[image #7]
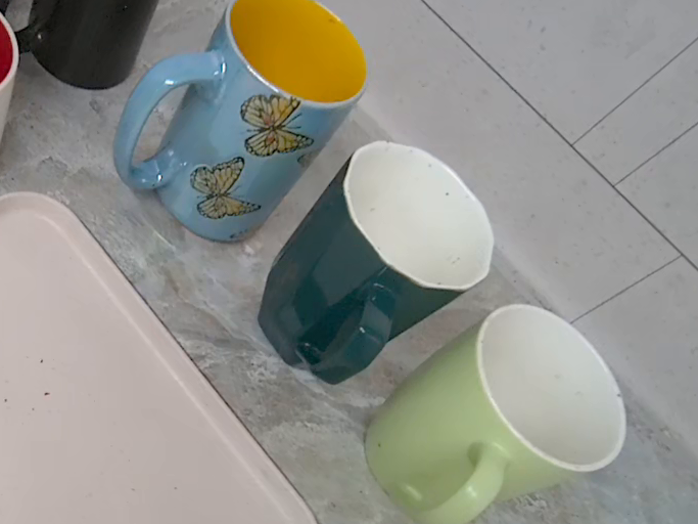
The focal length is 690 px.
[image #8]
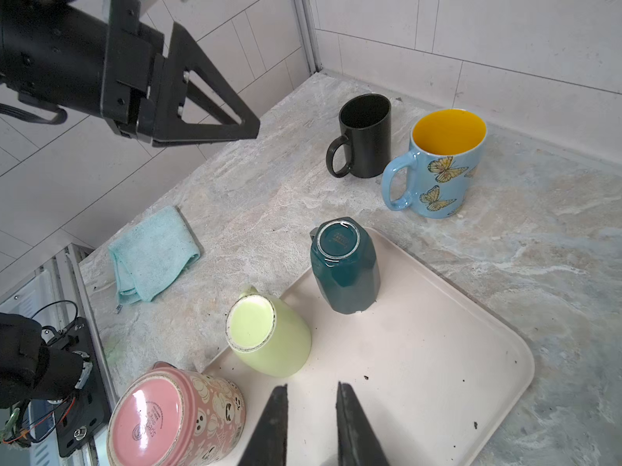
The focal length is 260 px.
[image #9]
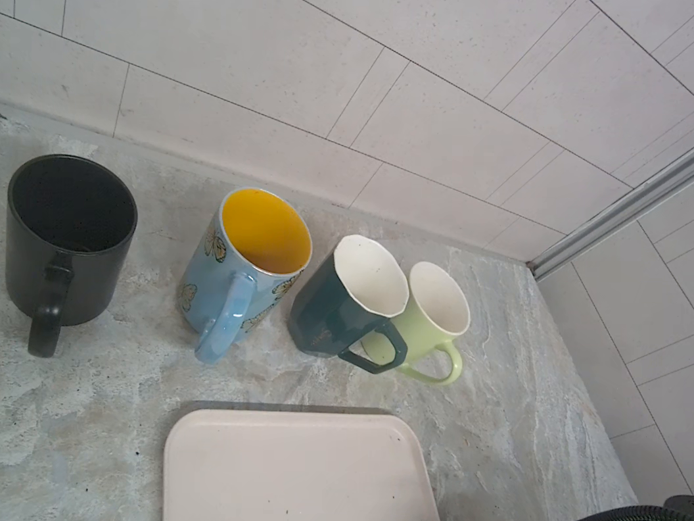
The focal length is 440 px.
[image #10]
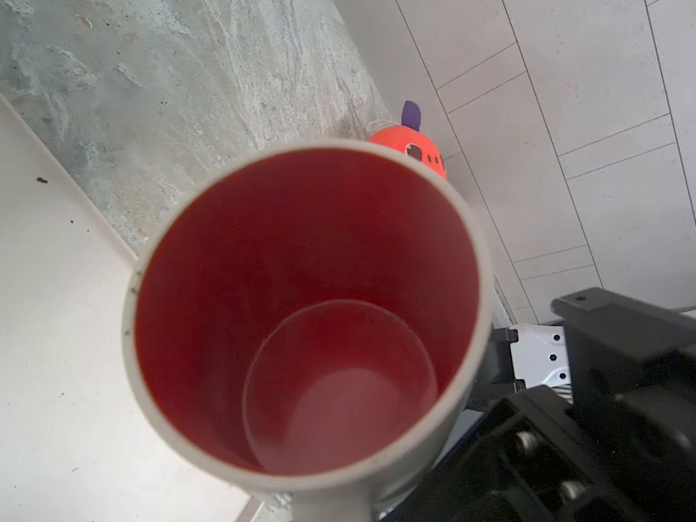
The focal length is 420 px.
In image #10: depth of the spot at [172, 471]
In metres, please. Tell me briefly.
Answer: 0.302 m.
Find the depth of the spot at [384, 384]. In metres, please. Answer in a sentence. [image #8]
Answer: It's roughly 0.295 m from the lens.
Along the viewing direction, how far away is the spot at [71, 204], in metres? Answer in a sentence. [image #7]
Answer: The spot at [71, 204] sits about 0.414 m away.
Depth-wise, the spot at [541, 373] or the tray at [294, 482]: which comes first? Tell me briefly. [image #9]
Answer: The tray at [294, 482], by the look of it.
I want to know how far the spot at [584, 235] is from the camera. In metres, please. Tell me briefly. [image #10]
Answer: Close to 0.676 m.
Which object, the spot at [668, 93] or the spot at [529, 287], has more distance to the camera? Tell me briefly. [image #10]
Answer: Farther: the spot at [529, 287]
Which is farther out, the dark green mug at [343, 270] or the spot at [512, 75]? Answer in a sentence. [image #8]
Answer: My answer is the spot at [512, 75].
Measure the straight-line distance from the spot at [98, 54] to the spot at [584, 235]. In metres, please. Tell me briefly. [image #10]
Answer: Around 0.673 m, point to point.
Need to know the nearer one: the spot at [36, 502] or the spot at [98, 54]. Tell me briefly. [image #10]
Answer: the spot at [36, 502]
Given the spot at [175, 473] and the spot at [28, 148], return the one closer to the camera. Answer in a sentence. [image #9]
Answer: The spot at [175, 473] is in front.
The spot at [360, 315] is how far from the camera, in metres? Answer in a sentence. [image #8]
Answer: Its depth is about 0.345 m.
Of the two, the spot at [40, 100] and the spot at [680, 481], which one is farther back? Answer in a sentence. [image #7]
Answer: The spot at [680, 481] sits farther back.
